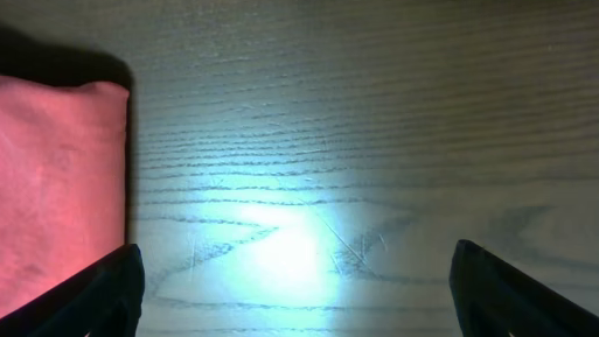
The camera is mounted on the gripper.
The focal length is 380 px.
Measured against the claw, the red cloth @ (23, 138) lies left.
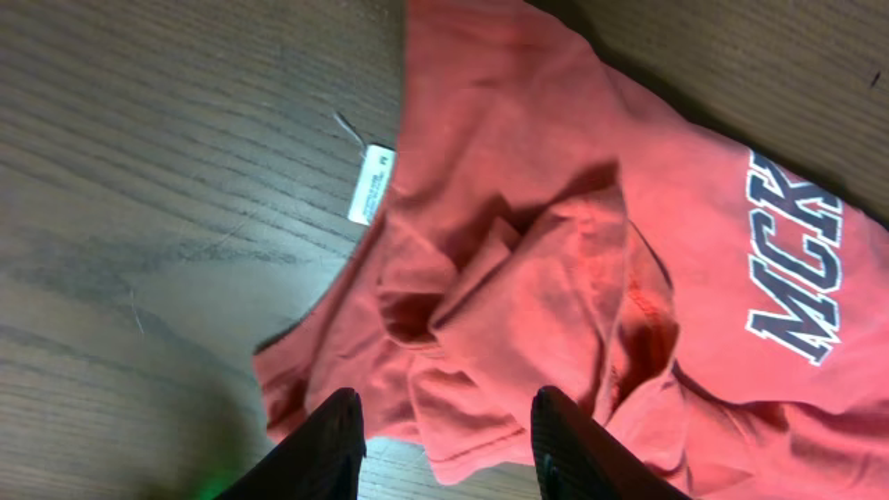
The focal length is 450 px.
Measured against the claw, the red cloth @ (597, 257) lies right.
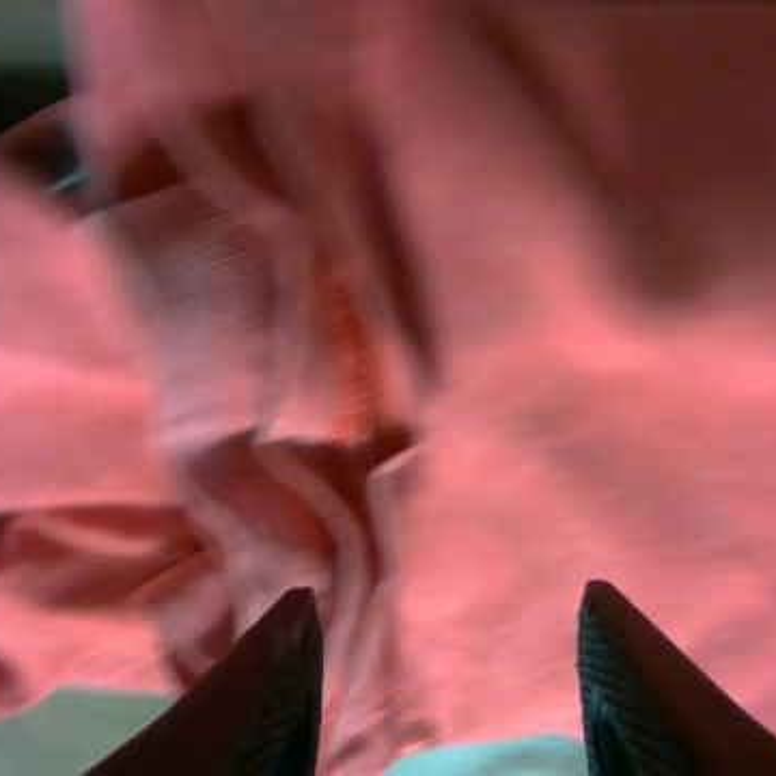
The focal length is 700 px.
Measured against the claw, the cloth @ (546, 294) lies right.
